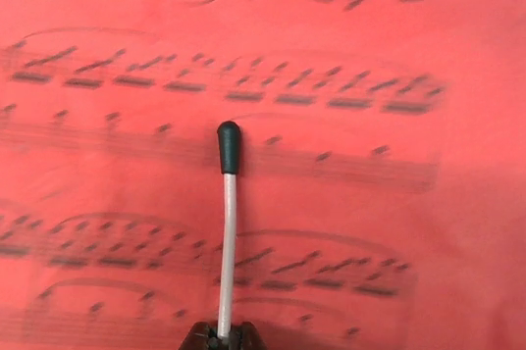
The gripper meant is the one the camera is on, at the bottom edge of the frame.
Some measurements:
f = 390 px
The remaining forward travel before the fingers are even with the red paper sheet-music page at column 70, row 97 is 0.029 m.
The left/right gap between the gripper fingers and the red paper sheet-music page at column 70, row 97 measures 0.040 m left.
